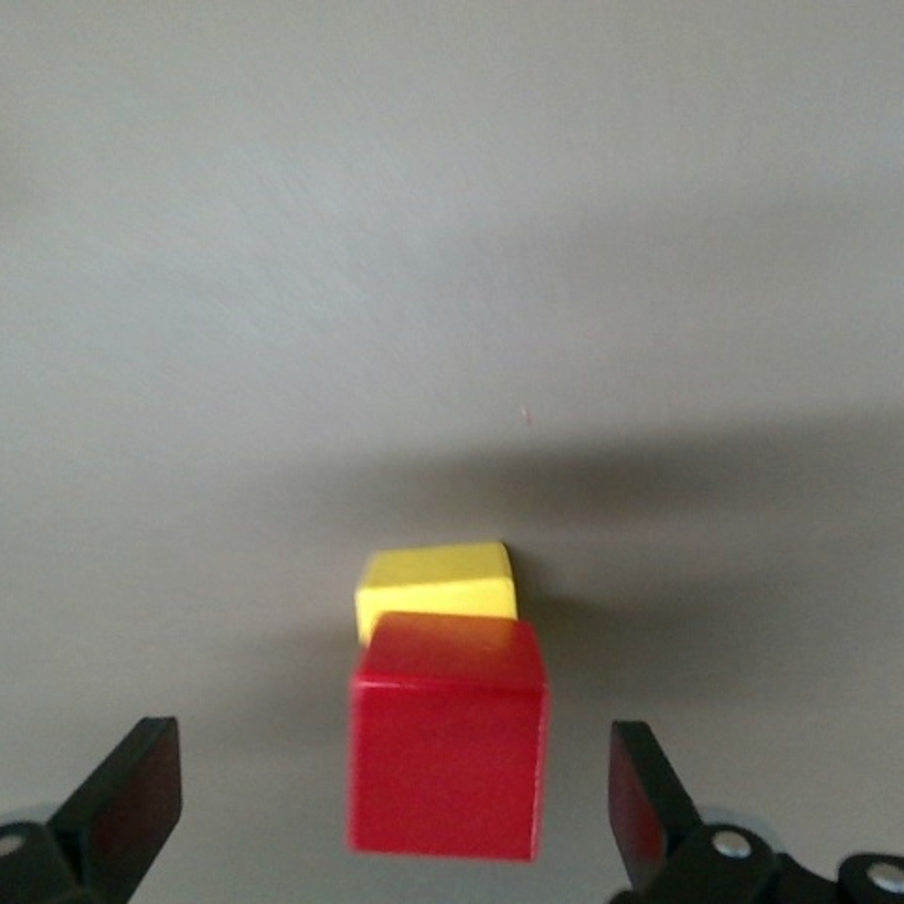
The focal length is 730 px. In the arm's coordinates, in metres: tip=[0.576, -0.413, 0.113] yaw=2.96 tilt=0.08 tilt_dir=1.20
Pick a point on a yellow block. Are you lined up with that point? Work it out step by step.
Yellow block: pixel (464, 579)
Where the gripper would land: (404, 682)
Offset right in the image ≈ 0.016 m
Offset up in the image ≈ 0.010 m
Image right, in the arm's axes = (cos(yaw), sin(yaw)) = (cos(2.96), sin(2.96)) = (-0.984, 0.181)
Image up, in the arm's axes = (-sin(yaw), cos(yaw)) = (-0.181, -0.984)
Move = offset right × image right + offset up × image up = 0.016 × (-0.984, 0.181) + 0.010 × (-0.181, -0.984) = (-0.018, -0.007) m
Target = tip + move = (0.576, -0.413) + (-0.018, -0.007) = (0.558, -0.420) m
Length of the move = √((-0.018)² + (-0.007)²) = 0.019 m
Lined up (within 0.02 m)? 0.019 < 0.02, so yes
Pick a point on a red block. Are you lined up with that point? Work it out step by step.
Red block: pixel (451, 697)
Where the gripper would land: (404, 682)
Offset right in the image ≈ 0.013 m
Offset up in the image ≈ -0.003 m
Image right, in the arm's axes = (cos(yaw), sin(yaw)) = (cos(2.96), sin(2.96)) = (-0.984, 0.181)
Image up, in the arm's axes = (-sin(yaw), cos(yaw)) = (-0.181, -0.984)
Move = offset right × image right + offset up × image up = 0.013 × (-0.984, 0.181) + (-0.003) × (-0.181, -0.984) = (-0.012, 0.005) m
Target = tip + move = (0.576, -0.413) + (-0.012, 0.005) = (0.564, -0.408) m
Length of the move = √((-0.012)² + 0.005²) = 0.013 m
Lined up (within 0.02 m)? 0.013 < 0.02, so yes
